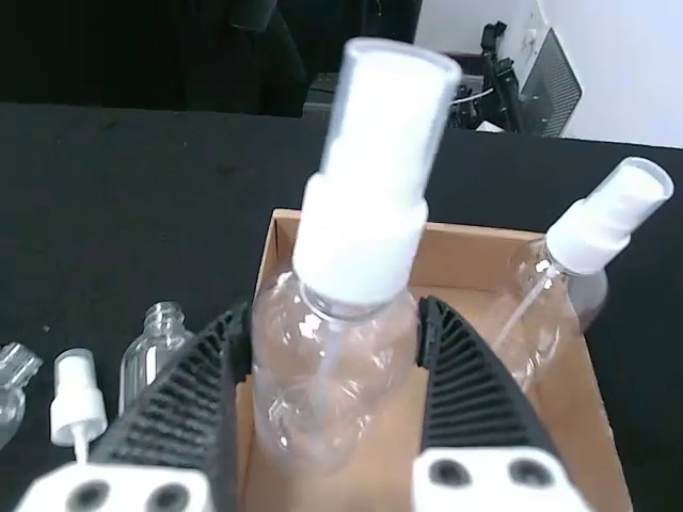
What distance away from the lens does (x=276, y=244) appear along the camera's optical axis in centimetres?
26.9

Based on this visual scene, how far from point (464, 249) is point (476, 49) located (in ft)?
5.659

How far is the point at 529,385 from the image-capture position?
25.8 centimetres

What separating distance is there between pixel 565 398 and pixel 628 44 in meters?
1.053

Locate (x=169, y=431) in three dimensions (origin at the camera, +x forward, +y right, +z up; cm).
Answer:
(8.9, -3.0, -3.3)

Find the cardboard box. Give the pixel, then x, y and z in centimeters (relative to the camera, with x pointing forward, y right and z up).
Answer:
(459, 251), at (27.5, 7.0, 0.0)

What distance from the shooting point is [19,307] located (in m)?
0.283

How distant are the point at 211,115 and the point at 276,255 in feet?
0.574

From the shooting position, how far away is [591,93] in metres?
1.142

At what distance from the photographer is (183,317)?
25.8 centimetres

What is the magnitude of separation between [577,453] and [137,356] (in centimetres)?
20.7

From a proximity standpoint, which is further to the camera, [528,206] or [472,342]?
[528,206]

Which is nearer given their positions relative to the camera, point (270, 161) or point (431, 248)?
point (431, 248)

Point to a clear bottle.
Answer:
(320, 394)

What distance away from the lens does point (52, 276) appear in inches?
11.66

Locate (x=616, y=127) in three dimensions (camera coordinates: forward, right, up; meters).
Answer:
(1.048, 0.604, 0.265)

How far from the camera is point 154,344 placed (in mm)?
236

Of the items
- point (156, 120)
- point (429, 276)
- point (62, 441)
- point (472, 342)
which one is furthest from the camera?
point (156, 120)

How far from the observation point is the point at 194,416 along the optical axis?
0.093m
